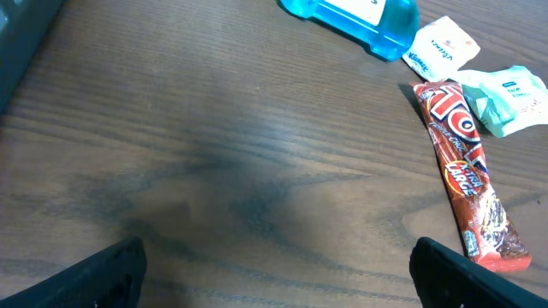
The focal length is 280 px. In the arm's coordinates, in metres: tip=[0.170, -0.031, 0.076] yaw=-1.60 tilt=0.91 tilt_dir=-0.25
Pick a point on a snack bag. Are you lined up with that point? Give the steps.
Snack bag: at (495, 249)
Where the gripper would land if lowered straight down: (235, 263)
Error right in the picture ~ 0.200 m
Error up in the picture ~ 0.013 m
Picture right, in the arm's axes = (cos(yaw), sin(yaw)) = (cos(-1.60), sin(-1.60)) = (-0.029, -1.000)
Picture up, in the arm's axes = (-sin(yaw), cos(yaw)) = (1.000, -0.029)
Move = error right * picture right + error up * picture up = 0.200 * (-0.029, -1.000) + 0.013 * (1.000, -0.029) = (0.007, -0.200) m
Target = tip + move = (0.170, -0.031) + (0.007, -0.200) = (0.177, -0.231) m
Length of the move = sqrt(0.007**2 + (-0.200)**2) = 0.200 m
Lined up (within 0.02 m)? 0.200 >= 0.02, so no
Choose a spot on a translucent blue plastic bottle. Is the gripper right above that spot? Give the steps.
Translucent blue plastic bottle: at (379, 21)
Where the gripper would land if lowered straight down: (235, 263)
Error right in the picture ~ 0.114 m
Error up in the picture ~ 0.208 m
Picture right, in the arm's axes = (cos(yaw), sin(yaw)) = (cos(-1.60), sin(-1.60)) = (-0.029, -1.000)
Picture up, in the arm's axes = (-sin(yaw), cos(yaw)) = (1.000, -0.029)
Move = error right * picture right + error up * picture up = 0.114 * (-0.029, -1.000) + 0.208 * (1.000, -0.029) = (0.205, -0.120) m
Target = tip + move = (0.170, -0.031) + (0.205, -0.120) = (0.375, -0.151) m
Length of the move = sqrt(0.205**2 + (-0.120)**2) = 0.238 m
Lined up (within 0.02 m)? 0.238 >= 0.02, so no
